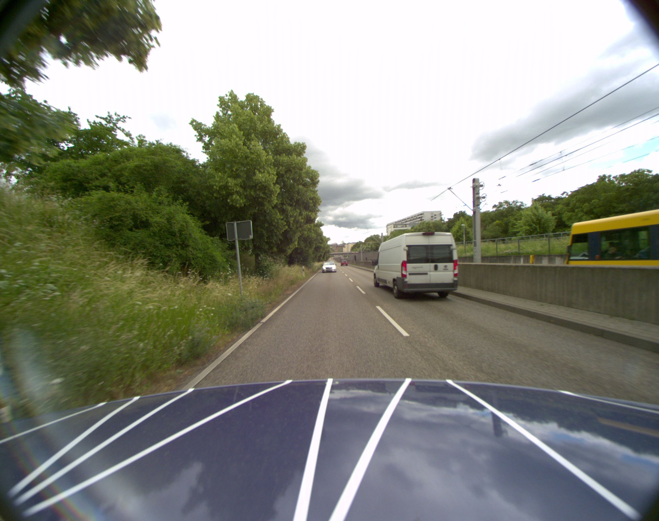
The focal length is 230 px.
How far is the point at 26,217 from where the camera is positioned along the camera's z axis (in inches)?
242

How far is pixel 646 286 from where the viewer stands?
4316mm

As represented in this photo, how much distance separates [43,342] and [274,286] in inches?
407

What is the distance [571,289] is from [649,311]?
1413 millimetres

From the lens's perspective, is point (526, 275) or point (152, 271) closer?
point (526, 275)

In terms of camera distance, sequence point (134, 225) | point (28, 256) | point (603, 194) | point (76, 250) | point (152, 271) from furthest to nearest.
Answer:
point (603, 194), point (134, 225), point (152, 271), point (76, 250), point (28, 256)

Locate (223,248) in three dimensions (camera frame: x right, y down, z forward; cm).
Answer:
(-518, -71, 1117)

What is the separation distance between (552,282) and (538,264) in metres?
13.7

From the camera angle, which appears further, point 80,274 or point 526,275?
point 526,275

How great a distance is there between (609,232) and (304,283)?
629 inches

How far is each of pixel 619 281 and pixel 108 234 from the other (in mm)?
13851

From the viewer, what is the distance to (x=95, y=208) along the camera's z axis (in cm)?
752

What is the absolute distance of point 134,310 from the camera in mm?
5203

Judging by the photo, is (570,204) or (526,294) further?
(570,204)

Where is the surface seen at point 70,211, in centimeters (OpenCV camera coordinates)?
(-843, -167, 748)

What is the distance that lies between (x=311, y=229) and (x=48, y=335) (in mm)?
25913

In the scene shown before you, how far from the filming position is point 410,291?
7280mm

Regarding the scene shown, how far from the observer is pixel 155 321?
432 centimetres

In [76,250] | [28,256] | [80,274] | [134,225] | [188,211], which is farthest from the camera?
[188,211]

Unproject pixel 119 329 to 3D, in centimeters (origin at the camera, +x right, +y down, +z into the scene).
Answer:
(-336, 105, 368)

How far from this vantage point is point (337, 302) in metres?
9.26

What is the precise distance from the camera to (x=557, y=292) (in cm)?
600

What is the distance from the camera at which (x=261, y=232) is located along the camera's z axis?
12761 mm
